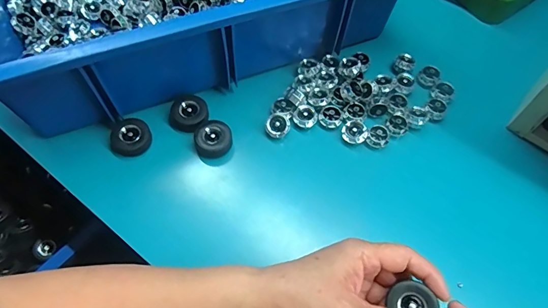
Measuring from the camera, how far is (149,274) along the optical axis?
290 millimetres

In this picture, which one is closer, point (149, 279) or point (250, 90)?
point (149, 279)

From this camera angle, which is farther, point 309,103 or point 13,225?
point 13,225

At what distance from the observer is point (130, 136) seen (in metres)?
0.39

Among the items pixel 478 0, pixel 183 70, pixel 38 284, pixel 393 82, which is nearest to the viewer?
pixel 38 284

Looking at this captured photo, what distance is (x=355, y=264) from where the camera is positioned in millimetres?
282

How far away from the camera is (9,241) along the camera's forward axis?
0.53 m

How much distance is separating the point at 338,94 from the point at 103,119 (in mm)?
253

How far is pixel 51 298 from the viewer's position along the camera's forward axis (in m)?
0.27

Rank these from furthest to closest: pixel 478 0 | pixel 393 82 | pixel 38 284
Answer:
pixel 478 0 > pixel 393 82 > pixel 38 284

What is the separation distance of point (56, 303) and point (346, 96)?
0.32 metres

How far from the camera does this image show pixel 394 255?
289 mm

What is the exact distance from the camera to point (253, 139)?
416 millimetres

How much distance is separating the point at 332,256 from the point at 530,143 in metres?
0.28

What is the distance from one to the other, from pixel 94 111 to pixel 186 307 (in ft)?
0.74

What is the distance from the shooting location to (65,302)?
10.50 inches

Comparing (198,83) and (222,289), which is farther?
(198,83)

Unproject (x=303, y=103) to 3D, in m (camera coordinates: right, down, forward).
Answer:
(0.032, -0.054, 0.416)

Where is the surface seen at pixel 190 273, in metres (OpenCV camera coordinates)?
(-0.063, 0.091, 0.295)

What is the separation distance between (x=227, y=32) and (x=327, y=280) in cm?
23.0

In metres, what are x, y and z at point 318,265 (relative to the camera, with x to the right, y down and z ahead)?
(0.033, 0.081, 0.283)

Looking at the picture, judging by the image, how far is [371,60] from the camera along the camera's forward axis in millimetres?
470

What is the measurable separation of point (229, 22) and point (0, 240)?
0.45 m
